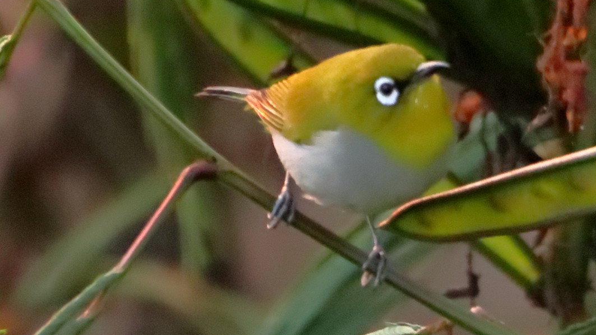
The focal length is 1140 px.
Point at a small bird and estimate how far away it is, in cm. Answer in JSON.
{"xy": [357, 132], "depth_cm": 32.5}
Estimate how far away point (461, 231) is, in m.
0.235
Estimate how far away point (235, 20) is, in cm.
34.5
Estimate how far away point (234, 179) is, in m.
0.259
